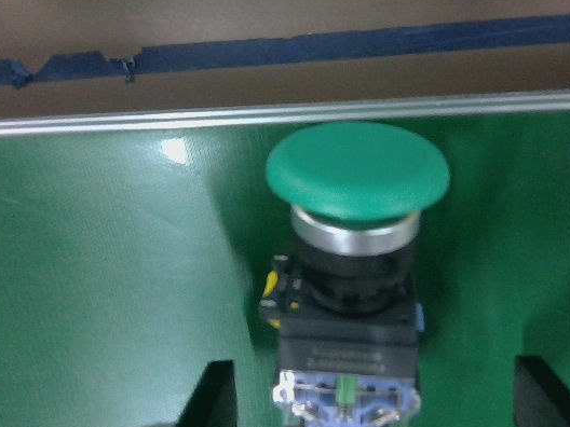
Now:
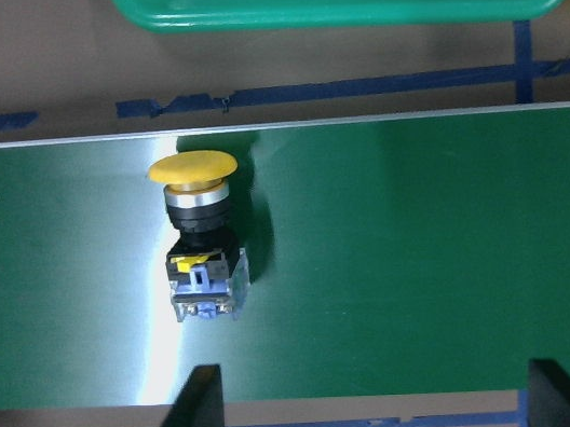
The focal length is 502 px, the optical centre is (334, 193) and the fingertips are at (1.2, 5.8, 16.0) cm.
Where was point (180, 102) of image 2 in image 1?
[58, 66]
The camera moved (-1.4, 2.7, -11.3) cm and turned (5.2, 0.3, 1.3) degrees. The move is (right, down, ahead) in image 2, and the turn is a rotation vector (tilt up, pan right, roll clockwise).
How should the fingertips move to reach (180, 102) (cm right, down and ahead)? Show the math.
In image 1: (58, 66)
Lens distortion: small
Corrected for the turn = (58, 66) rotated by (-5.2, -0.3, -1.3) degrees = (57, 119)
Disparity in x = 57 - 180 = -123 px
Pixels from centre = 57 - 334 = -277 px
Depth = (focal length × move right - pixels from centre × move ahead) / disparity = (502 × (-1.4) - (-277) × (-11.3)) / (-123) = (-702.8 - 3130.1) / (-123) = -3832.9 / (-123) = 31.2 cm
Right of the camera = (x - centre x) × depth / focal length = (180 - 334) × 31.2 / 502 = -9.6 cm
Down from the camera = (y - centre y) × depth / focal length = (102 - 193) × 31.2 / 502 = -5.7 cm
Offset = (right, down, depth) - fingertips = (-9.6, -5.7, 31.2) - (1.2, 5.8, 16.0) = (-10.8, -11.5, 15.2) cm
Between the fingers? no
